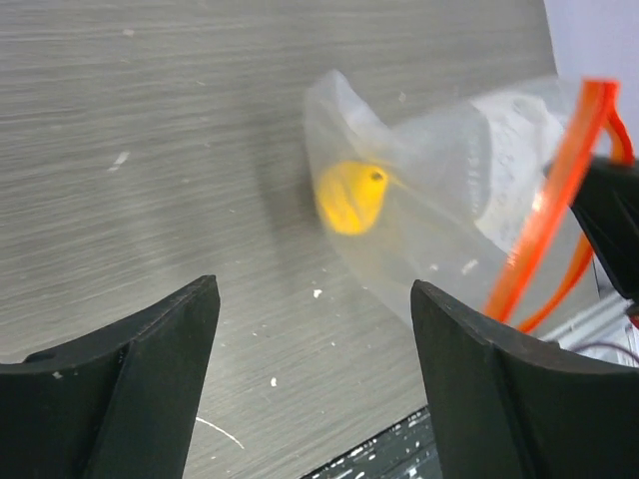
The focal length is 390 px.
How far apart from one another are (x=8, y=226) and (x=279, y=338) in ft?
0.875

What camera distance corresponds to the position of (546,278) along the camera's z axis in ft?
2.028

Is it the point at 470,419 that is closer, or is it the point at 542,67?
the point at 470,419

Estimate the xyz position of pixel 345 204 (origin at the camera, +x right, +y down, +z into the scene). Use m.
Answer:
(0.025, -0.036, 0.380)

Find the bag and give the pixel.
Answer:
[449, 180]

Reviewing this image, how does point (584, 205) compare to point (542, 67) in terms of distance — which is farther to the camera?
point (542, 67)

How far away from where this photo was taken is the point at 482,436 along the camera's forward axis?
0.085 m

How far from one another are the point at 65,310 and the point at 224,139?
0.217 m

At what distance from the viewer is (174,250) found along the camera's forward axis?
0.380 m

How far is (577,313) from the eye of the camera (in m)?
0.653

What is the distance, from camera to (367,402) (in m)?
0.472

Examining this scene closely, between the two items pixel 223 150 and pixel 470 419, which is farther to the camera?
pixel 223 150

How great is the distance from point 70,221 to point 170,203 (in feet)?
0.282

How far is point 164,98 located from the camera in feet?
1.242

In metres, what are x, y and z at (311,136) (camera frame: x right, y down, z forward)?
(-0.010, -0.119, 0.442)

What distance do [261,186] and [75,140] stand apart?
0.573ft

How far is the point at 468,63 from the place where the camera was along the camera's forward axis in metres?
0.554

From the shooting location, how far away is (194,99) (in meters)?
0.391
